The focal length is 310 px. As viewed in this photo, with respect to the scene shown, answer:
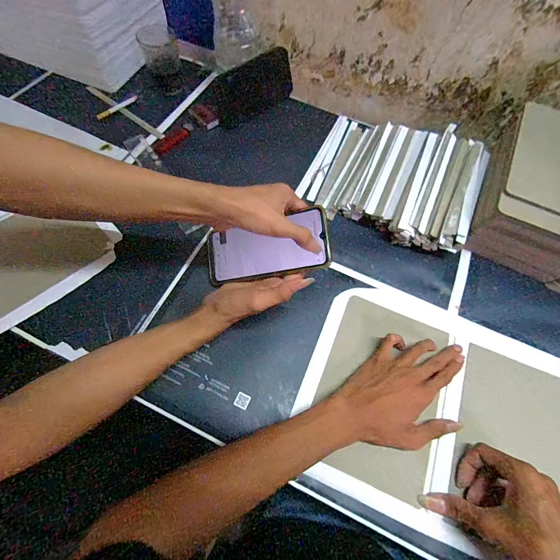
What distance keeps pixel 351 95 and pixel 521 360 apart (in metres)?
0.58

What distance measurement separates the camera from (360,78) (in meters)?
0.61

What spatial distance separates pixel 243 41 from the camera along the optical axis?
1.829 feet

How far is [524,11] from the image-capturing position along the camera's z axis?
0.45 m

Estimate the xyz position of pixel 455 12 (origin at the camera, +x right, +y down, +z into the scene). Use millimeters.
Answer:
(278, -422, 483)

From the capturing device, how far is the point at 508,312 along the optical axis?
1.433 feet

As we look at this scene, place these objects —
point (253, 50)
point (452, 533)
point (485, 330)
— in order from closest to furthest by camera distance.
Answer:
1. point (452, 533)
2. point (485, 330)
3. point (253, 50)

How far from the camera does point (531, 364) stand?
0.41 m

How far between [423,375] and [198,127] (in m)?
0.54

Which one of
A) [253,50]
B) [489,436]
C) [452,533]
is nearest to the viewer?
[452,533]

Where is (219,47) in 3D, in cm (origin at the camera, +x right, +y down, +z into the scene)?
(-11.1, -42.6, 56.0)

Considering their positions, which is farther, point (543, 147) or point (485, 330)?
point (543, 147)

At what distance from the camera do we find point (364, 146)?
555 mm

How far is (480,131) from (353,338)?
1.681 ft

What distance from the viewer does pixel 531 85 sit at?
523mm

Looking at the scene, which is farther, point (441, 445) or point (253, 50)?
point (253, 50)

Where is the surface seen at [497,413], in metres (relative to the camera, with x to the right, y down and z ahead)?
(0.273, 0.167, 0.384)

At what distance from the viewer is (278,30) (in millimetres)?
594

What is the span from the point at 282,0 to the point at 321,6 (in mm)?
75

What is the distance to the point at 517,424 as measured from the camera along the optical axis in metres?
0.38

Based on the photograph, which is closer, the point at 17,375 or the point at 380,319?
the point at 380,319

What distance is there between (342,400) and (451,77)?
23.62 inches

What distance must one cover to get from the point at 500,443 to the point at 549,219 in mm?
291
